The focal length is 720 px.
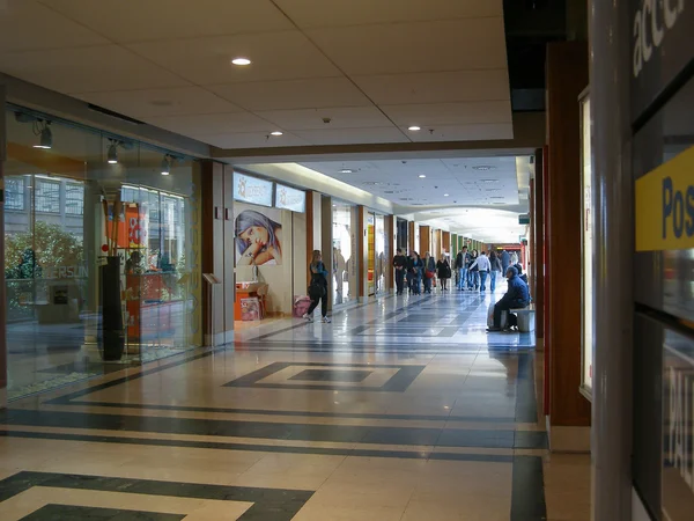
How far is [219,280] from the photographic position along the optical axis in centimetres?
1092

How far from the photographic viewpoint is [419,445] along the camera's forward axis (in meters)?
5.16

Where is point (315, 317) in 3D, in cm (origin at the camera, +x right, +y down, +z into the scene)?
(-66, 120, 1505)

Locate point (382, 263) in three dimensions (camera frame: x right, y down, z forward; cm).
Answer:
(119, 10, 2420)

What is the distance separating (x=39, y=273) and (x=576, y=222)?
536 centimetres

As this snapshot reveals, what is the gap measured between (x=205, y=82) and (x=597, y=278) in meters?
5.69

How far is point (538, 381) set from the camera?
7625 mm

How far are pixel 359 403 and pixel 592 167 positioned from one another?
5563 millimetres

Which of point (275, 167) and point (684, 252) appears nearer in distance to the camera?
point (684, 252)

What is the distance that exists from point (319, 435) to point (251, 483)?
3.77 feet

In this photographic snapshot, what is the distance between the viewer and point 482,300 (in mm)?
20406

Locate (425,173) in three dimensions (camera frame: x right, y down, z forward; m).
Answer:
(1.59, -1.78, 14.70)

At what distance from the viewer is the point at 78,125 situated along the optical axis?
7984 millimetres

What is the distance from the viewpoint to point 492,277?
25000mm

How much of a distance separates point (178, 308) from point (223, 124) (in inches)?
122

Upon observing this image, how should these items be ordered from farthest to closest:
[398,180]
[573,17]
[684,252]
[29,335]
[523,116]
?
[398,180] → [523,116] → [29,335] → [573,17] → [684,252]

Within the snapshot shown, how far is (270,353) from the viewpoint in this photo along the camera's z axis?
32.6 ft

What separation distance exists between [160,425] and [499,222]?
35382 millimetres

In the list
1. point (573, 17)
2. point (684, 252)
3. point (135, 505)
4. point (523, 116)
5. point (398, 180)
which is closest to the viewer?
point (684, 252)

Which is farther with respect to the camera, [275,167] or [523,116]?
[275,167]

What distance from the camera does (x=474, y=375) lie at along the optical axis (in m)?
7.92

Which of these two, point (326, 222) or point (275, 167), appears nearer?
point (275, 167)

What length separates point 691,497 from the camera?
957 millimetres
